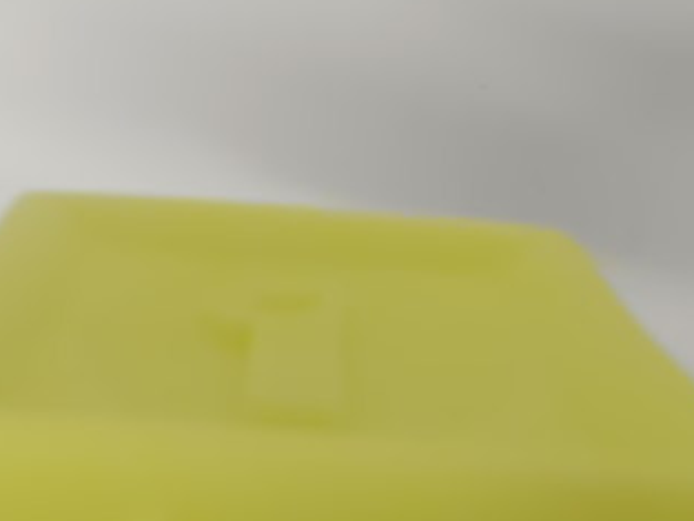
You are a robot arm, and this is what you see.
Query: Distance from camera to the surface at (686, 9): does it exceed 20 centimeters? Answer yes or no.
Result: yes
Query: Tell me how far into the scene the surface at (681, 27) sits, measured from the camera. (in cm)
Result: 26.8 centimeters
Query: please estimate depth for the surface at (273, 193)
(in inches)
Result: 10.8 inches
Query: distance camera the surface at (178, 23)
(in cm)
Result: 26.2 centimeters
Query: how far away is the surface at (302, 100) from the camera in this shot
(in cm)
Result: 26.9 centimeters
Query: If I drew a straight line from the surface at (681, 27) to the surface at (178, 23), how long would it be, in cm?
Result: 11.8 centimeters
